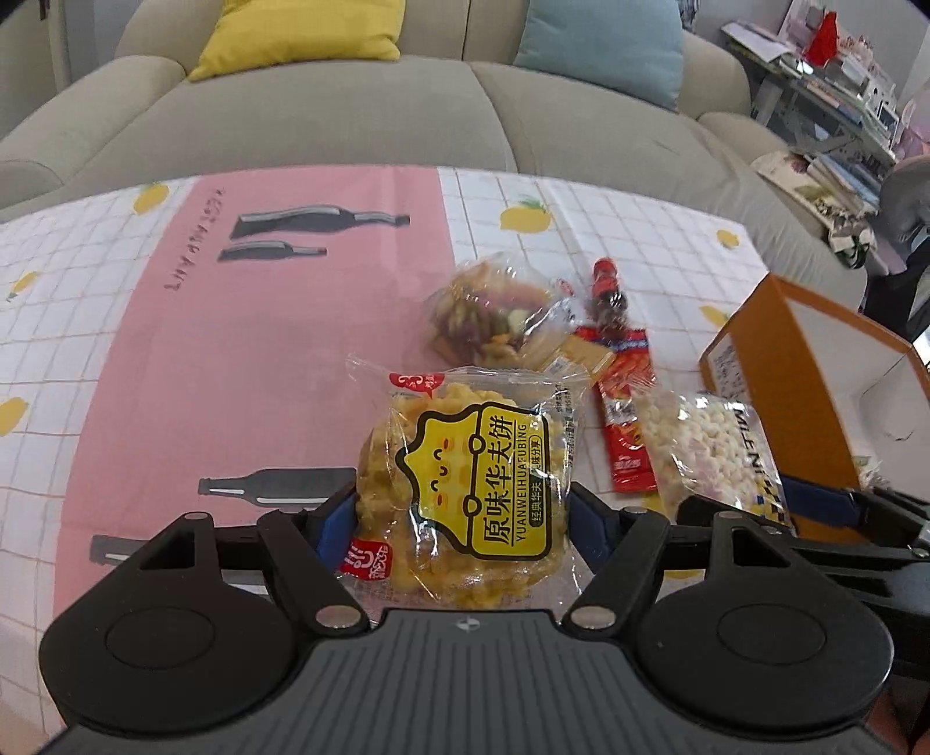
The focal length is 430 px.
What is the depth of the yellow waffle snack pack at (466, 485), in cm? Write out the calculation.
Actual size ≈ 6.8 cm
Edge pixels: (357, 481), (567, 490)
Apparent size = sqrt((567 - 357)^2 + (490 - 481)^2) = 210 px
Depth = focal length * actual size / apparent size = 430 * 6.8 / 210 = 13.9 cm
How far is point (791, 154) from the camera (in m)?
0.803
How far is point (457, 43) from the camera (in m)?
0.832
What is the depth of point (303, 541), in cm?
8.2
